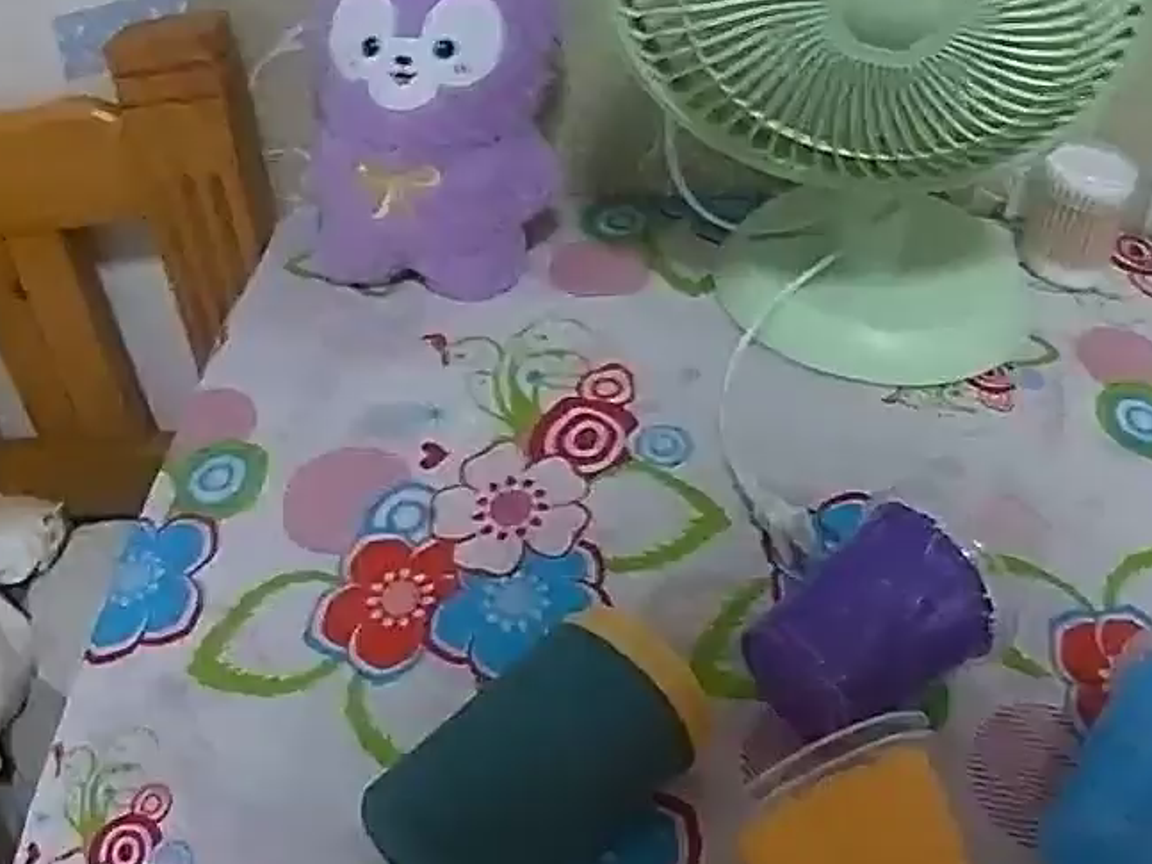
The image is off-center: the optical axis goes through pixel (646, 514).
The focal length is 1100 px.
Using the camera axes x right, y up, z backward, what are the x, y, z coordinates of the purple plush rabbit in inches? (-4.5, 9.2, -19.7)
Taking the camera as the origin, where is the green fan? Express it as x, y, z in inches along x right, y up, z backward. (3.0, 7.4, -14.0)
